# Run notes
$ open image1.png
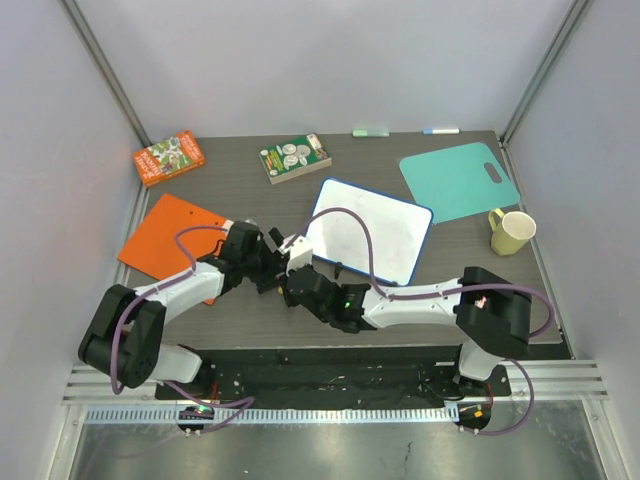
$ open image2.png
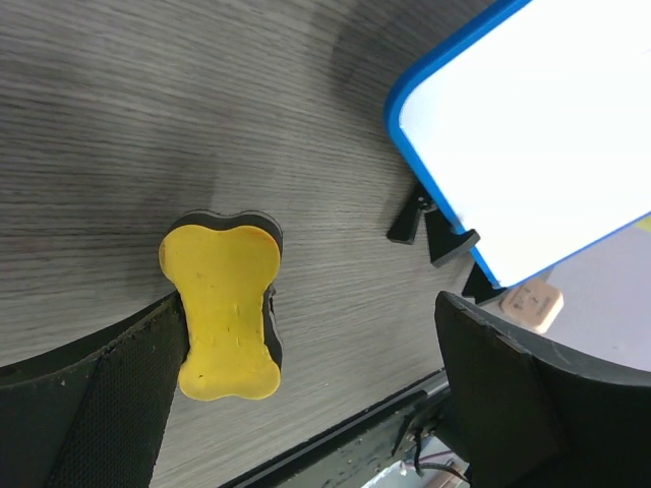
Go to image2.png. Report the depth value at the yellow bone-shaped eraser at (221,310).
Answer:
13.2 cm.
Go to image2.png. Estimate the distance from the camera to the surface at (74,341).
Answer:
9.2 cm.
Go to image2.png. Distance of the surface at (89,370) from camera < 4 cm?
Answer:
No.
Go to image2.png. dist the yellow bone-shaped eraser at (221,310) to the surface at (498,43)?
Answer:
13.0 cm.
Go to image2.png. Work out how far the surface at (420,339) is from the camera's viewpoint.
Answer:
38.2 cm.
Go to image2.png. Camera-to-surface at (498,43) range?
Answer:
13.6 cm.
